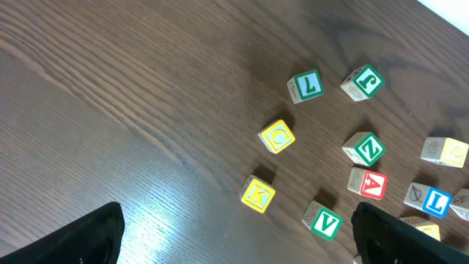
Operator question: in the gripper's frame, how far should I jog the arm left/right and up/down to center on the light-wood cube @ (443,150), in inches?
right 9.8 and down 2.8

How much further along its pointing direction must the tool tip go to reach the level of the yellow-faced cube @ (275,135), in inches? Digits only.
6.7

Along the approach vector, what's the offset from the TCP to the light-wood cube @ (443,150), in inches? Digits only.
6.8

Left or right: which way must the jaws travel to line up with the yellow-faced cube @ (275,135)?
right

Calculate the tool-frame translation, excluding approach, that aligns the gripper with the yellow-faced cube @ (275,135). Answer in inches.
right 1.8 and down 2.0

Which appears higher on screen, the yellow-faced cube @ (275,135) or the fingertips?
the yellow-faced cube @ (275,135)

